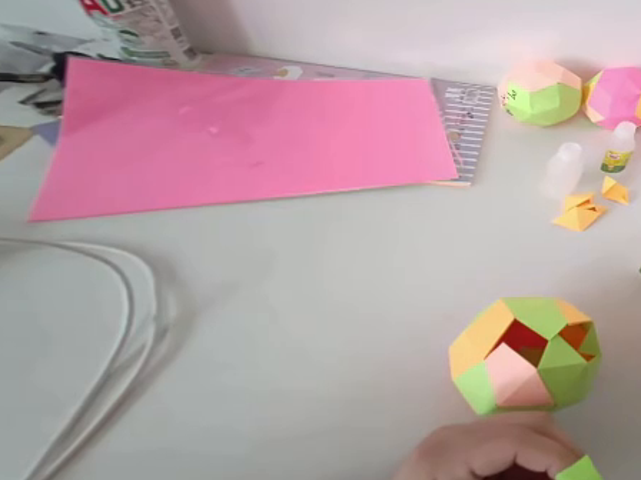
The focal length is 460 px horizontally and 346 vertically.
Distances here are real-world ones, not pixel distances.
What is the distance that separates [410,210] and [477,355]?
20.7cm

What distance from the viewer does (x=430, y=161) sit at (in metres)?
0.48

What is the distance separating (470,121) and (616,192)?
0.661 ft

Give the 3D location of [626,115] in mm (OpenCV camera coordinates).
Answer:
(279, -174, 416)

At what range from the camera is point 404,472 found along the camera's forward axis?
0.23 metres

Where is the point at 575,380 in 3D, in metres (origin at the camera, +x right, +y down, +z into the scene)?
(0.125, 0.113, 0.253)

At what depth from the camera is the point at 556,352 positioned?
25.8 centimetres

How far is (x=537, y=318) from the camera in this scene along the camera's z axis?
273mm

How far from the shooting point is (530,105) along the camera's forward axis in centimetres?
44.4

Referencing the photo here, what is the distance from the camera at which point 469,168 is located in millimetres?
469

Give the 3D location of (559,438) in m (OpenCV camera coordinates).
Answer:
(0.095, 0.126, 0.211)

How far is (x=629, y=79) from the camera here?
0.41 meters

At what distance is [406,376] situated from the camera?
360 mm

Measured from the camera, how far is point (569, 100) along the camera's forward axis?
43.8 centimetres
